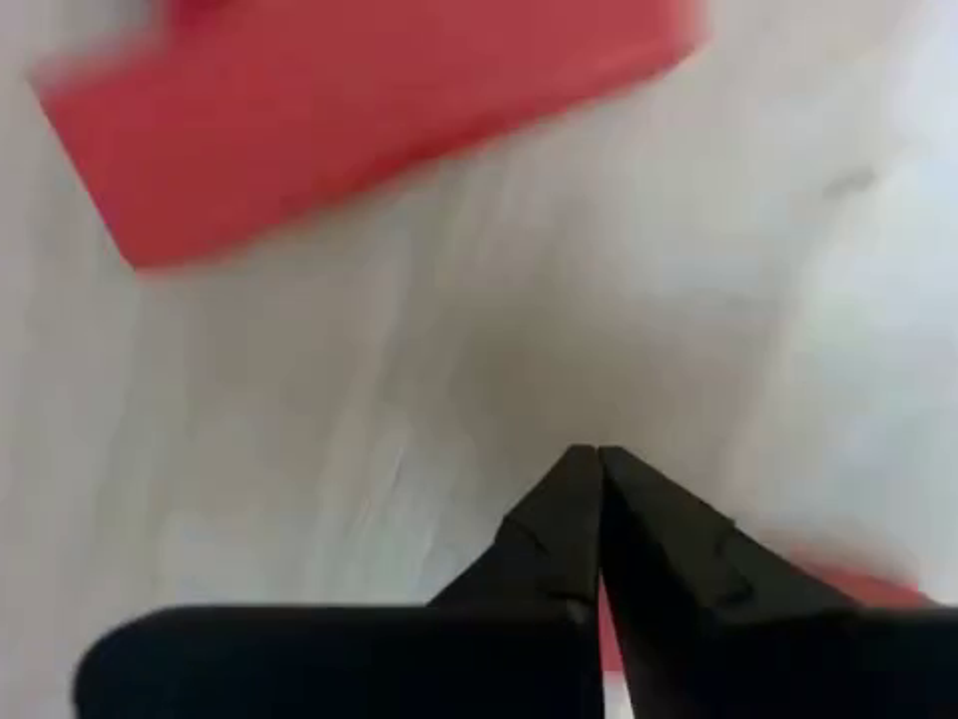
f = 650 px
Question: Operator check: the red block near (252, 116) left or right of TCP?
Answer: left

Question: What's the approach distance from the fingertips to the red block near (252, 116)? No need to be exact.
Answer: 1 cm

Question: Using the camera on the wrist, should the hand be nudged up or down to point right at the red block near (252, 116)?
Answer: up

